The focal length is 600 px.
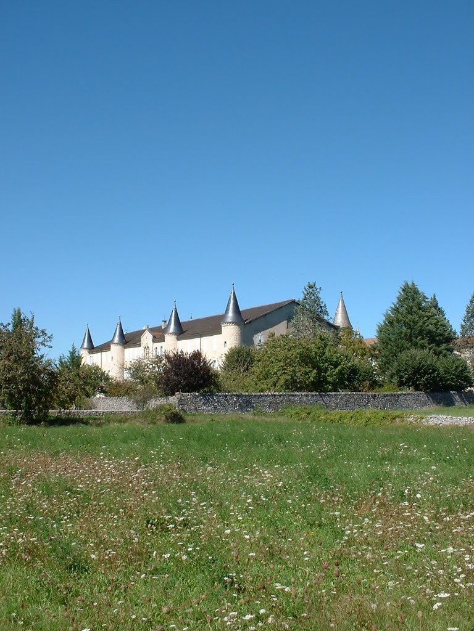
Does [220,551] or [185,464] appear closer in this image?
[220,551]

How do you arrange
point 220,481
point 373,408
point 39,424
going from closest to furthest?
point 220,481
point 39,424
point 373,408

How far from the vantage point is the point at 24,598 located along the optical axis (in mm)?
6102

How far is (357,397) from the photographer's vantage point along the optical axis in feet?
132

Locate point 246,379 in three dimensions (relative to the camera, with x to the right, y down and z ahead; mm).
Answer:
(756, 5094, 47438)

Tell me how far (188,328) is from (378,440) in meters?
63.4

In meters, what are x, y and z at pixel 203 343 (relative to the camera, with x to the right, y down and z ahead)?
(-4.03, 3.43, 73.31)

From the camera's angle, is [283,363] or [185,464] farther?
[283,363]

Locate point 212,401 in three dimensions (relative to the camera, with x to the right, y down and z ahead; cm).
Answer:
(-143, 505, 3522)

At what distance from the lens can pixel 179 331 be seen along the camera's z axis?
253 ft

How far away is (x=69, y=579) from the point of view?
660 centimetres

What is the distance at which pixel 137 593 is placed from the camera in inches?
242

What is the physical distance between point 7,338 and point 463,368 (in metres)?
36.1

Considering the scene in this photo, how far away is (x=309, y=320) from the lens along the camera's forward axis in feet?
215

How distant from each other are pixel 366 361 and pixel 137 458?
138ft

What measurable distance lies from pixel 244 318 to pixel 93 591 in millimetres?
66921

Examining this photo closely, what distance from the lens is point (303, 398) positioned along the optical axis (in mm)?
38094

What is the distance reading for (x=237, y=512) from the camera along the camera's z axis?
8.98 m

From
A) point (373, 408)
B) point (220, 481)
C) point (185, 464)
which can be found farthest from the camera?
point (373, 408)

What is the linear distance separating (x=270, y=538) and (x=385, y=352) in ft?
152

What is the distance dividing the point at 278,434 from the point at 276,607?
13.6m

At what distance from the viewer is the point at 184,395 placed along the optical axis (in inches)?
1371

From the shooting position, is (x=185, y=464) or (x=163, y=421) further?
(x=163, y=421)
